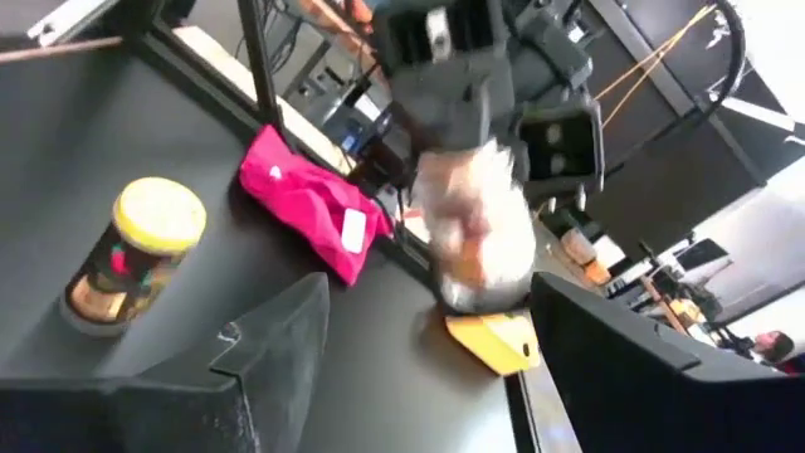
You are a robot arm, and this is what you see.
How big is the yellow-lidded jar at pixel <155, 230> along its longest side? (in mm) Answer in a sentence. Taking its longest dimension, the yellow-lidded jar at pixel <155, 230> measures about 121 millimeters.
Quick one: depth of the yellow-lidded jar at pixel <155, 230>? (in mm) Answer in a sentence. Looking through the camera, the yellow-lidded jar at pixel <155, 230> is about 237 millimeters away.
